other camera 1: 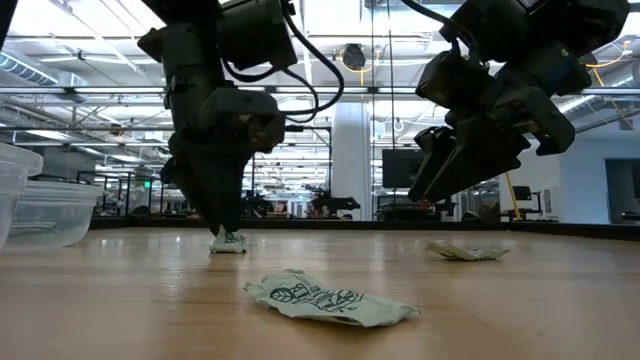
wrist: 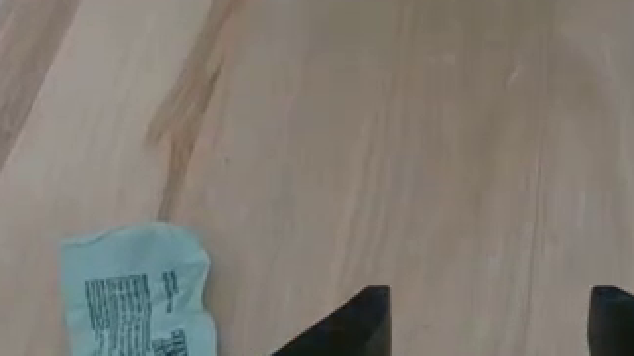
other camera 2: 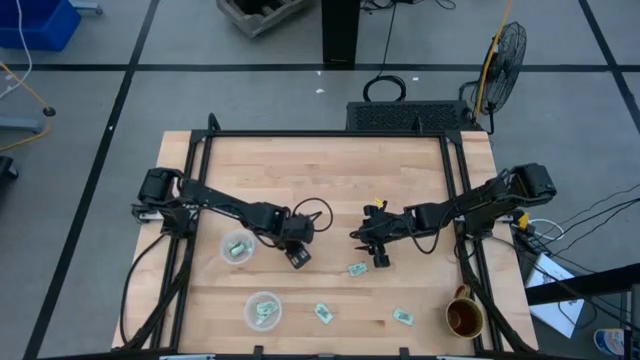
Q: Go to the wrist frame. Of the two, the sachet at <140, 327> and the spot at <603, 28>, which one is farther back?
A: The spot at <603, 28>
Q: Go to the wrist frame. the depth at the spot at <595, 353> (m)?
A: About 0.095 metres
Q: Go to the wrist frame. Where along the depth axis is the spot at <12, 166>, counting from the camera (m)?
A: About 0.182 metres
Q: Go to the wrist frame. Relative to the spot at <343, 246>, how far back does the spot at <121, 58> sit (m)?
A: About 0.033 metres
